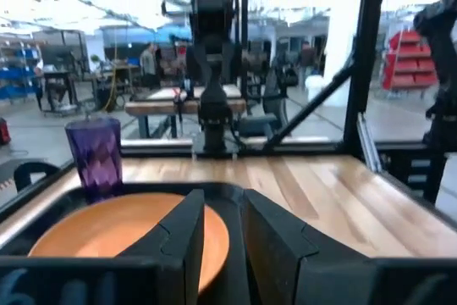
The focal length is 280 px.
What's the move from fingertips to the tray at pixel (227,291), per gripper axis? In centimeters, please. No need to be exact. -> Approximately 2 centimeters to the right, 20 centimeters down and 14 centimeters forward.
What's the move from fingertips to the plate at pixel (104,227), per gripper axis? In centimeters, please. No need to be exact. -> Approximately 16 centimeters to the left, 20 centimeters down and 27 centimeters forward.
Compared with the jaws, is the cup at pixel (93,135) on the left or the right? -> Left, as far as I can tell.
what depth is the cup at pixel (93,135) at
In centimeters, please. No need to be exact. -> The depth is 45 centimeters.
